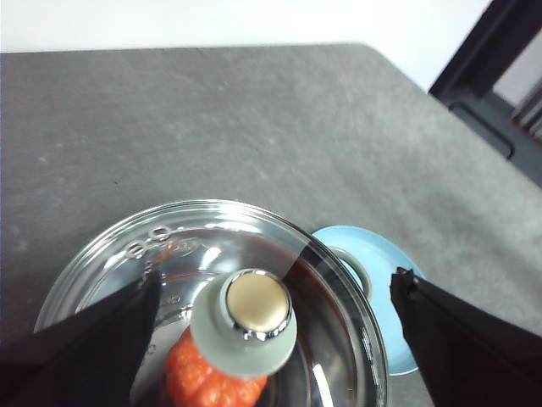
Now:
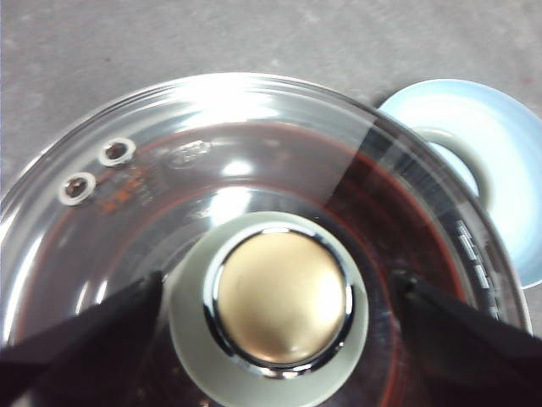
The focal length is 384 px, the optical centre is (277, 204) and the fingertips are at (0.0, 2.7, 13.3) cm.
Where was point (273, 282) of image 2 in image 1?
[256, 293]
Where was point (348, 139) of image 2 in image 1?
[292, 250]
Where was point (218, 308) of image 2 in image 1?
[227, 302]
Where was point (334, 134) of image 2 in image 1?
[284, 246]
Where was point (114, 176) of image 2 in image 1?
[158, 245]
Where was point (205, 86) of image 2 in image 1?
[211, 206]
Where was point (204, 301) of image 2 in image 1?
[220, 299]
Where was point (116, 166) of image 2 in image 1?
[159, 240]
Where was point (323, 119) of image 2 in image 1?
[279, 235]
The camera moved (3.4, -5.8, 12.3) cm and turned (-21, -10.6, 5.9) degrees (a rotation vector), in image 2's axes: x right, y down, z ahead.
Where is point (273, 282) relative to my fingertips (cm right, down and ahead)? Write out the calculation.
Match in image 1: (256, 293)
Lens distortion: small
Without the rotation = (256, 293) rotated by (21, 10.6, -5.9) degrees = (330, 148)
Disparity in y = 148 − 282 = -134 px
Pixels from centre = 148 − 204 = -56 px
Depth = (focal length × move down − pixels from centre × move ahead) ÷ disparity = (384 × (-5.8) − (-56) × 12.3) ÷ (-134) = (-2227.2 − (-688.8)) ÷ (-134) = -1538.4 ÷ (-134) = 11.5 cm
Right of the camera = (x − centre x) × depth ÷ focal length = (273 − 277) × 11.5 ÷ 384 = -0.1 cm
Down from the camera = (y − centre y) × depth ÷ focal length = (282 − 204) × 11.5 ÷ 384 = 2.3 cm
Offset = (right, down, depth) − fingertips = (-0.1, 2.3, 11.5) − (0.0, 2.7, 13.3) = (-0.1, -0.4, -1.8) cm
Would the fingertips close on that exact spot? yes
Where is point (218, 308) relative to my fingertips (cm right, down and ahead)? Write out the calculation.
Match in image 1: (227, 302)
Lens distortion: small
Without the rotation = (227, 302) rotated by (21, 10.6, -5.9) degrees = (302, 160)
Disparity in y = 160 − 308 = -148 px
Pixels from centre = 160 − 204 = -44 px
Depth = (focal length × move down − pixels from centre × move ahead) ÷ disparity = (384 × (-5.8) − (-44) × 12.3) ÷ (-148) = (-2227.2 − (-541.2)) ÷ (-148) = -1686 ÷ (-148) = 11.4 cm
Right of the camera = (x − centre x) × depth ÷ focal length = (218 − 277) × 11.4 ÷ 384 = -1.8 cm
Down from the camera = (y − centre y) × depth ÷ focal length = (308 − 204) × 11.4 ÷ 384 = 3.1 cm
Offset = (right, down, depth) − fingertips = (-1.8, 3.1, 11.4) − (0.0, 2.7, 13.3) = (-1.8, 0.4, -1.9) cm
Would the fingertips close on that exact spot? yes
